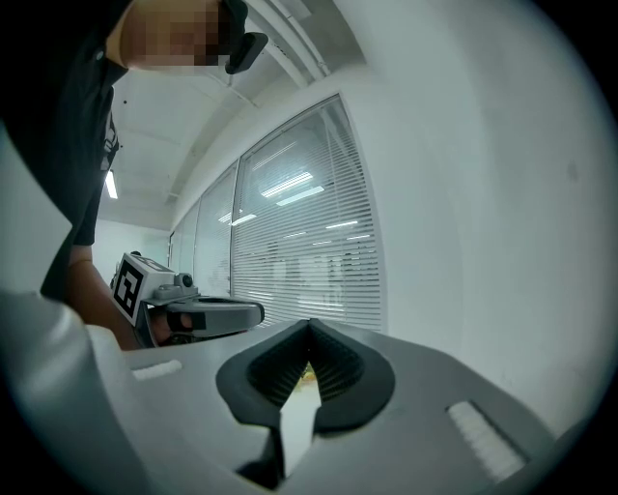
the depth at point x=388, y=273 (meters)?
0.55 meters
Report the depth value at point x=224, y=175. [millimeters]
1553 millimeters
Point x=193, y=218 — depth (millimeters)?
2046 millimeters
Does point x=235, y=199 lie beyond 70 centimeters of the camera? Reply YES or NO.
YES
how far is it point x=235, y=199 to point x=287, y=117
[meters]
0.89 meters
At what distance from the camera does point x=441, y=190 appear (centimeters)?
45 centimeters
